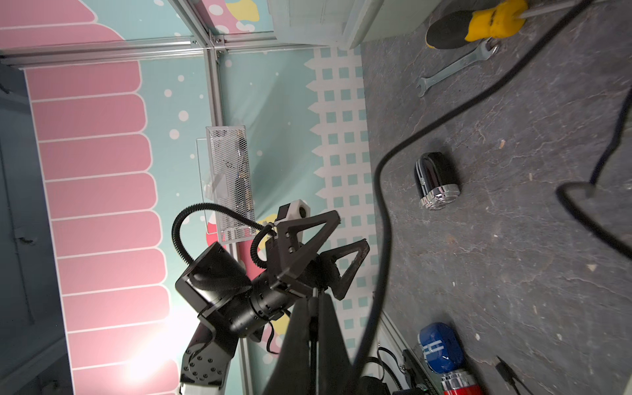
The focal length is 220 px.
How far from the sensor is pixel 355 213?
69.1cm

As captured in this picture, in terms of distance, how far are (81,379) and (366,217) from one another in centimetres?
98.4

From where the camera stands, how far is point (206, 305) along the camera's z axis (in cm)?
28.9

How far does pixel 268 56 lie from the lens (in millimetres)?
657

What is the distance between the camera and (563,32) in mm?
163

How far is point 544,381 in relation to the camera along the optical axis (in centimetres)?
20.2

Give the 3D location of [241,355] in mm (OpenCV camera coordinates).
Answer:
(-207, 457, 659)

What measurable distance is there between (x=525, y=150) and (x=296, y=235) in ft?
0.786

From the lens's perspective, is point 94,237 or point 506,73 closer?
point 506,73

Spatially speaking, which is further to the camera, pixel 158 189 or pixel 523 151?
pixel 158 189

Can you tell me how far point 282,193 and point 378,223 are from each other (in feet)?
0.956

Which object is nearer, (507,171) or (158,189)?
(507,171)

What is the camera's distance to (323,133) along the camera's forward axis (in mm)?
676

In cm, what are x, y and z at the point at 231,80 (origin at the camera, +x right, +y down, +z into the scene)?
(-23.3, -30.5, 65.3)

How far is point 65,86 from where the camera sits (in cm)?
62.6

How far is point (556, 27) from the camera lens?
167mm

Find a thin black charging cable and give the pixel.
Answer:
[379, 192]

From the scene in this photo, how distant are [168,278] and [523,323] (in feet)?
2.606
